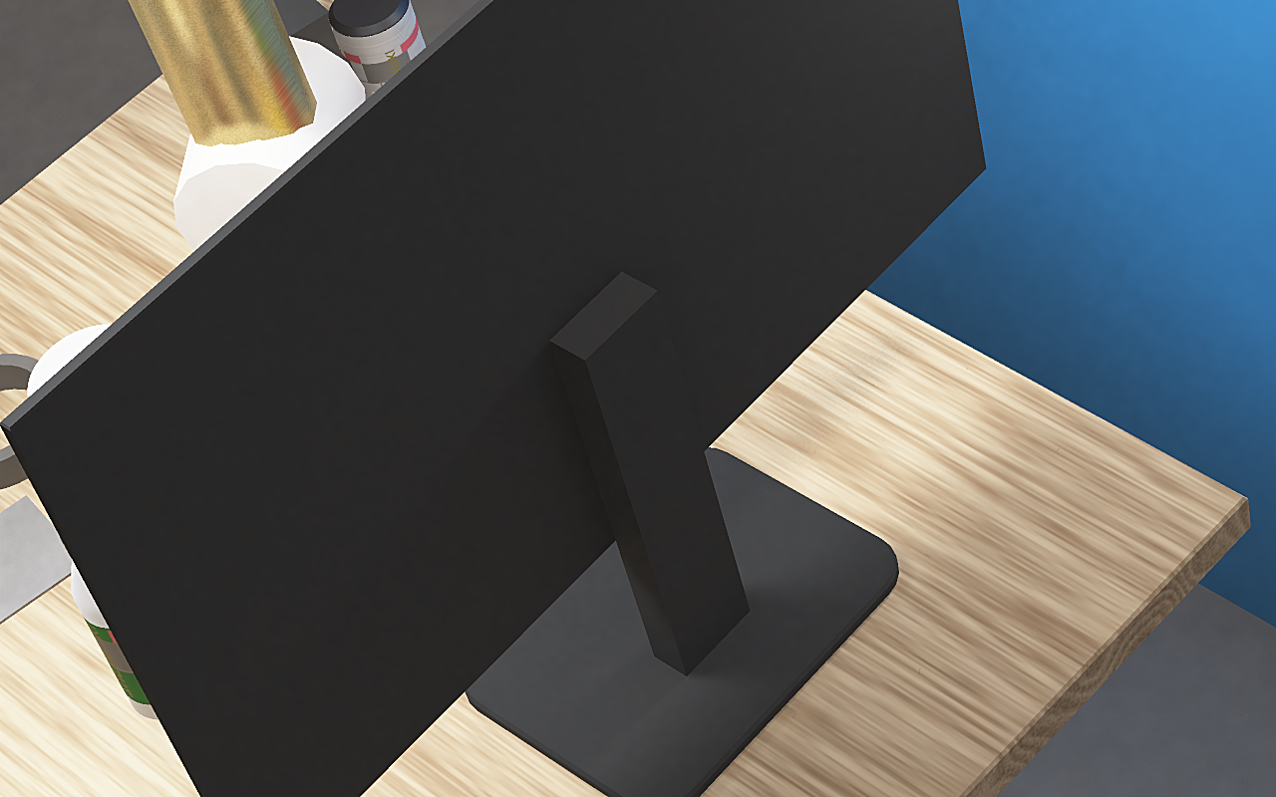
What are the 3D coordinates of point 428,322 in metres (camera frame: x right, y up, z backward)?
(-0.100, 0.036, -1.523)

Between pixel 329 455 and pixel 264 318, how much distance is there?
0.101 m

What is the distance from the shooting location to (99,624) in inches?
70.34

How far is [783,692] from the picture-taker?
1.764 m

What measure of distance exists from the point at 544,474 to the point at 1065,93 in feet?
2.588

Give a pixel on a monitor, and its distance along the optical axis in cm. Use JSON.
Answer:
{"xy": [509, 397], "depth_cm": 159.7}

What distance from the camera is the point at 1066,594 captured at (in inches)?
70.13

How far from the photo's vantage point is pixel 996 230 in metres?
2.502

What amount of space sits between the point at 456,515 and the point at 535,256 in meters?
0.141

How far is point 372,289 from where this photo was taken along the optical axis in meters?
1.482

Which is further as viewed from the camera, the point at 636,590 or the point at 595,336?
the point at 636,590

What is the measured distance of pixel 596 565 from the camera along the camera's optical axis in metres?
1.850

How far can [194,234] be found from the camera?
1988mm

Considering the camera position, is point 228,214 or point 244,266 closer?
point 244,266

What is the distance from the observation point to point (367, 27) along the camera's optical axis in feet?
6.604

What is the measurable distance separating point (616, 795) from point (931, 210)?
38.0 centimetres

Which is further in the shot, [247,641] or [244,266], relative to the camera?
[247,641]

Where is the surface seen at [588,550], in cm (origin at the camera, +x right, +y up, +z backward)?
(-2.6, -8.1, -170.7)
